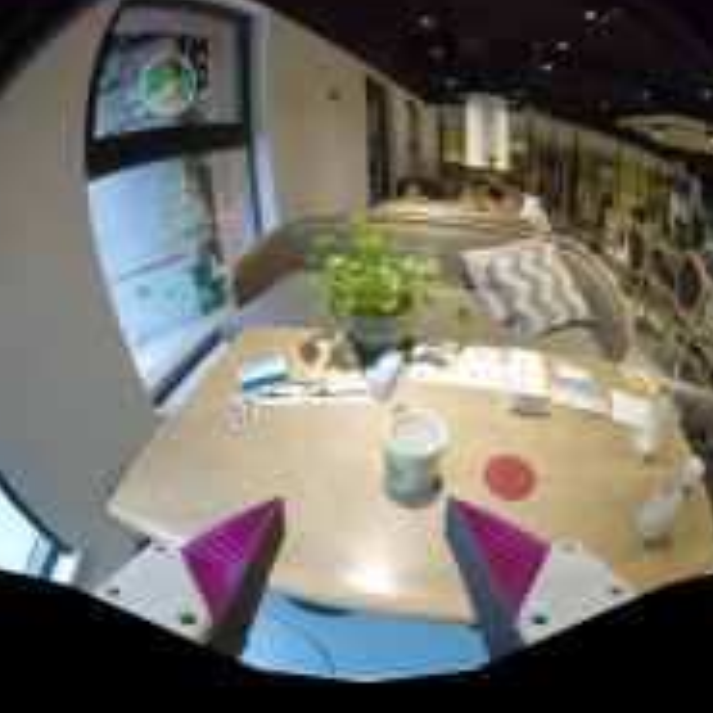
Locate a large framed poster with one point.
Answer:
[167,121]

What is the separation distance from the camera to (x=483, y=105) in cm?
368.7

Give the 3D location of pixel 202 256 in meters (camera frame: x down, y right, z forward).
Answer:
(-0.502, -0.760, 1.491)

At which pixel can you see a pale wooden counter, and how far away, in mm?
(302,487), 484 mm

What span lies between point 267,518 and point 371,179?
4.314 m

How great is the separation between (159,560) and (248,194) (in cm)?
202.0

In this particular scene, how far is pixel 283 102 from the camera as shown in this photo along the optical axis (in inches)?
62.87

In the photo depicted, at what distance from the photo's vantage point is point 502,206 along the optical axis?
2.595 meters

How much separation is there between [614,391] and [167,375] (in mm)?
1625

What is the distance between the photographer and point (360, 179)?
3078mm

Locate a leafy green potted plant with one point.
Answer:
(371, 287)

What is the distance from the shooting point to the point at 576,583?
0.066 meters

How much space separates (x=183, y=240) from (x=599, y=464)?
1670 millimetres

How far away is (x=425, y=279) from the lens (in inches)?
26.58

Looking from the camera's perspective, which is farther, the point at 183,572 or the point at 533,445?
the point at 533,445

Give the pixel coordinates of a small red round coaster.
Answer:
[510, 475]

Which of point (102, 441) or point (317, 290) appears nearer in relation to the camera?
point (102, 441)

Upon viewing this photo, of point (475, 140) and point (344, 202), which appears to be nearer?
point (344, 202)

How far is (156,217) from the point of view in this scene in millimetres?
1128

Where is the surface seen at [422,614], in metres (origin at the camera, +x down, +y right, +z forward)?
(0.311, 0.077, 0.312)

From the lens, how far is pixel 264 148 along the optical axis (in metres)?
1.614

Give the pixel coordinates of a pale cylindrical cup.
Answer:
[414,452]

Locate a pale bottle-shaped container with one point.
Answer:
(660,506)
